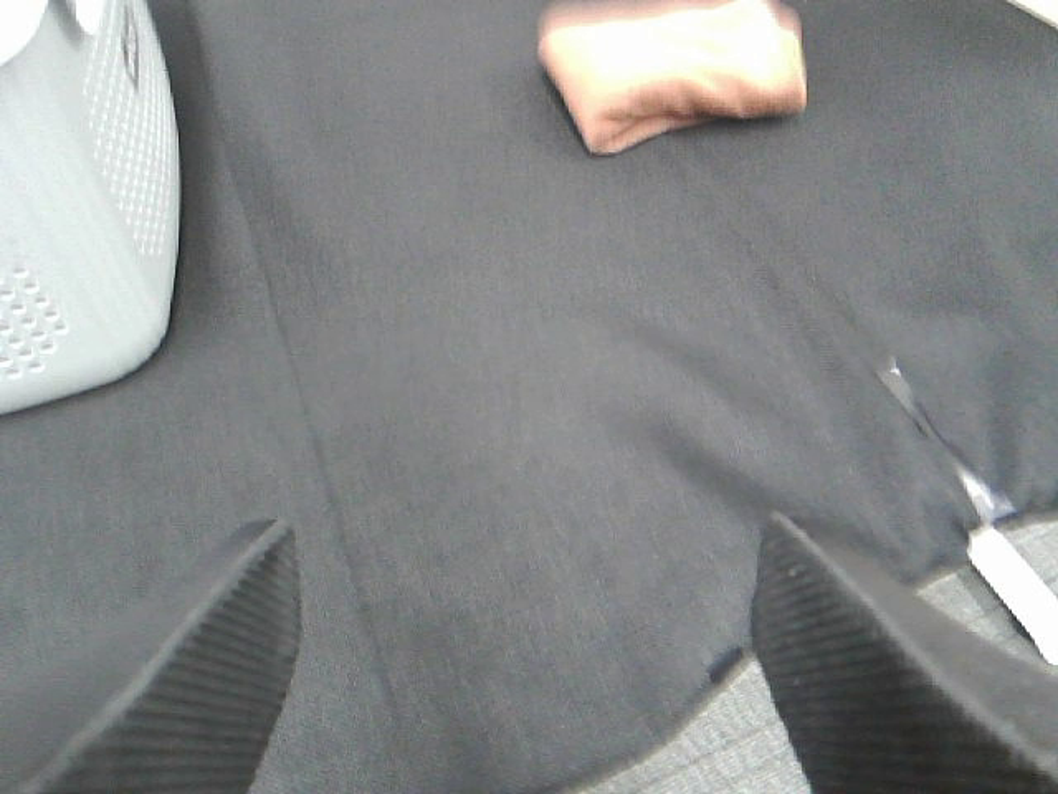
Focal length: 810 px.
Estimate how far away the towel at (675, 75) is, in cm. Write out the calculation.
True size ≈ 17.0 cm
Edge pixels: (553, 79), (804, 71)
Size in pixels = sqrt((804 - 553)^2 + (79 - 71)^2) = 251 px
Depth = focal length * true size / size in pixels = 810 * 17.0 / 251 = 54.9 cm
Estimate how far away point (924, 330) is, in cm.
46.3
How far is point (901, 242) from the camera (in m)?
0.505
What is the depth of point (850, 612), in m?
0.091
